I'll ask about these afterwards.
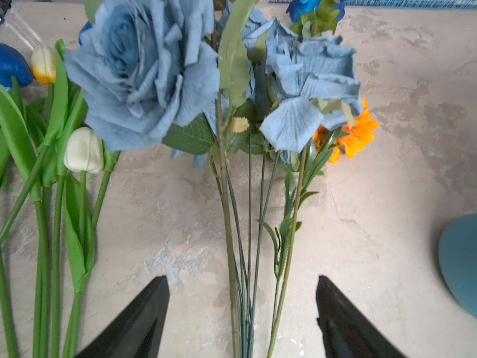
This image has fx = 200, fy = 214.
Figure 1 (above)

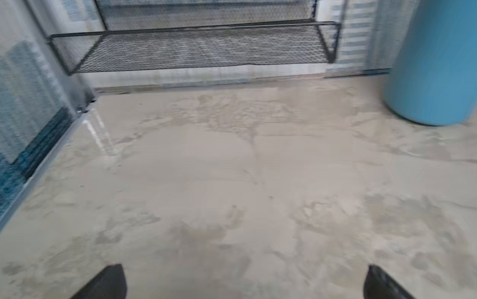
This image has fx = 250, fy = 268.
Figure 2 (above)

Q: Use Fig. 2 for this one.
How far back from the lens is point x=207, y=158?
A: ~30.6 cm.
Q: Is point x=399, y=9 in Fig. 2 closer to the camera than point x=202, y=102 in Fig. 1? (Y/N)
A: N.
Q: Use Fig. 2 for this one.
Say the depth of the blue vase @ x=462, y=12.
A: ~23.3 cm.
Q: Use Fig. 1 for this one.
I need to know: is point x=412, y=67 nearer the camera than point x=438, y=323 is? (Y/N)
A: N.
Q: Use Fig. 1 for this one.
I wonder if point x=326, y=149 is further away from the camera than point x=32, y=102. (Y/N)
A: N.
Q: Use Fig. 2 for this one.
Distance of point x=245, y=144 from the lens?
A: ~31.9 cm.
